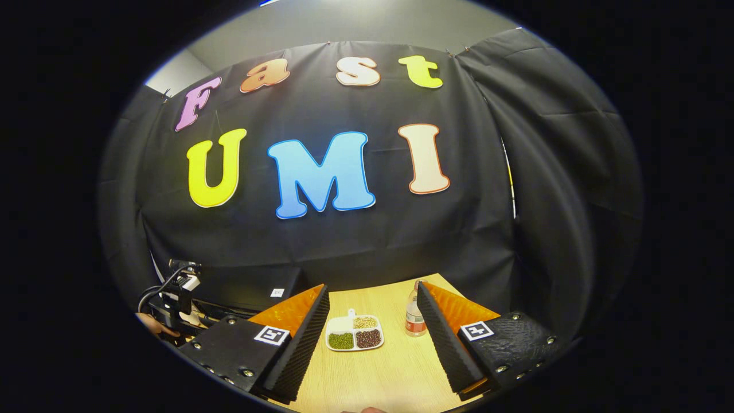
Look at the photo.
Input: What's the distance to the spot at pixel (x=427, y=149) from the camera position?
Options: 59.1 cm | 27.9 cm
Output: 59.1 cm
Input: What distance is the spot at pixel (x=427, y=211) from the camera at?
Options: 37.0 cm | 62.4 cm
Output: 62.4 cm
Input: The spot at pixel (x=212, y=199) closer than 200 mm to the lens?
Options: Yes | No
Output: No
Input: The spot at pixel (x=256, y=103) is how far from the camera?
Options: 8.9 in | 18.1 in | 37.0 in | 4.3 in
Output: 18.1 in
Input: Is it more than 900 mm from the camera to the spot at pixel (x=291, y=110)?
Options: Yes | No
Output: No
